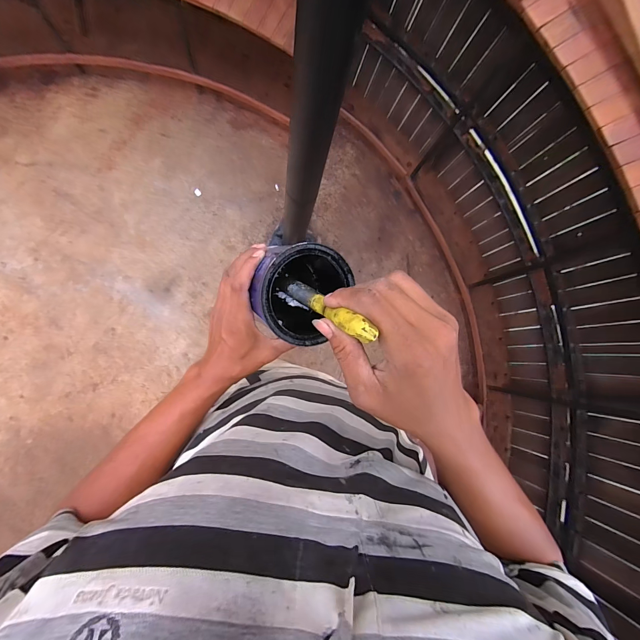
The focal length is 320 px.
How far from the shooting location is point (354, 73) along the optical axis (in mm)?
1570

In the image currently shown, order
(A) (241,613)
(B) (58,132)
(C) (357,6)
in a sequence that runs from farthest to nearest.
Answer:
(B) (58,132)
(C) (357,6)
(A) (241,613)

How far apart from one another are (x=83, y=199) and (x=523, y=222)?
1937 mm

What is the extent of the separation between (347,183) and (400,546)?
1.620m

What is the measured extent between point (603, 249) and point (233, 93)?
5.585 ft

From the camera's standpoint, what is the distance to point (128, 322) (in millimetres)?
1357

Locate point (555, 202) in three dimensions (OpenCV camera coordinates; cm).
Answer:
(97.6, -48.9, 131.8)

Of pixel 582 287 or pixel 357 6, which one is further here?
pixel 582 287

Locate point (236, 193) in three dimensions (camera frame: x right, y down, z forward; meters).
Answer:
(-0.383, -0.583, 1.465)

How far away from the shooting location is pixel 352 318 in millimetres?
216

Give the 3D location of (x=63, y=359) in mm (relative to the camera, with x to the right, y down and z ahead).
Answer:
(-1053, 164, 1307)

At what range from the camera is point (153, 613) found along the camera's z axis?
0.142 meters

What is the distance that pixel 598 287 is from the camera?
50.04 inches

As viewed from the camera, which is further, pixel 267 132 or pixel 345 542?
pixel 267 132

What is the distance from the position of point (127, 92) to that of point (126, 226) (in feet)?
1.969

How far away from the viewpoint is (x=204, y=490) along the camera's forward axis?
209 millimetres

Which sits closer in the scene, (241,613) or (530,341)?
(241,613)

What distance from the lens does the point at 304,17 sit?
1.328ft

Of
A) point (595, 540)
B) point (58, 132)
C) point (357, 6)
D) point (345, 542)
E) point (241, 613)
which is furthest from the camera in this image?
point (58, 132)

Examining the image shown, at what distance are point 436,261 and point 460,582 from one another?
1.592 m

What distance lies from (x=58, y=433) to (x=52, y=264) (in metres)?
0.691

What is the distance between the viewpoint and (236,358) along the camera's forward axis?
378mm

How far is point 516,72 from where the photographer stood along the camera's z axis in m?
1.191
